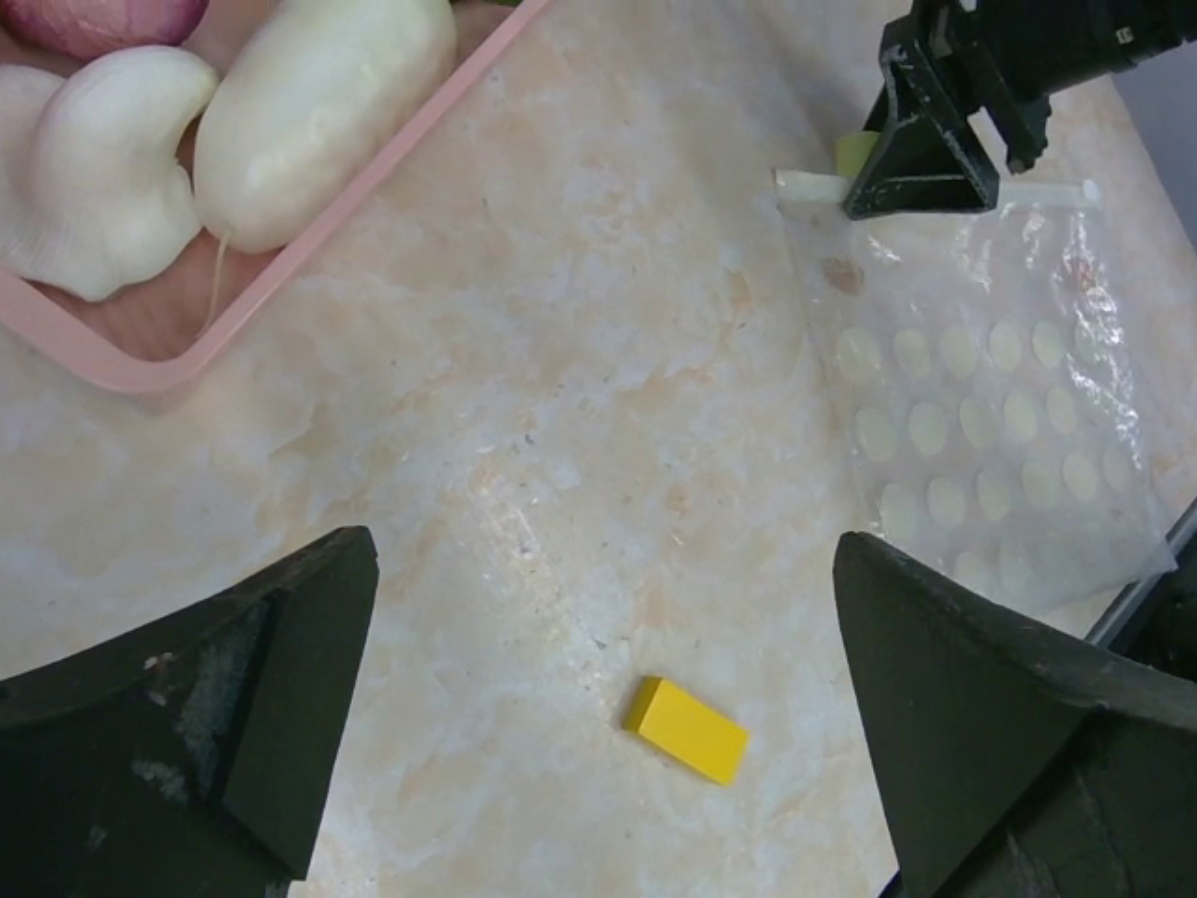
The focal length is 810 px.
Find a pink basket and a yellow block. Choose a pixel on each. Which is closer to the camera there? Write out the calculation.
Pink basket: at (158, 326), depth ≈ 27.3 cm
Yellow block: at (670, 719), depth ≈ 32.6 cm
Compare the depths: 27.3 < 32.6
Answer: pink basket
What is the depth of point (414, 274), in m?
0.322
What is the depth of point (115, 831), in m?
0.072
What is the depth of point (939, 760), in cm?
10.2
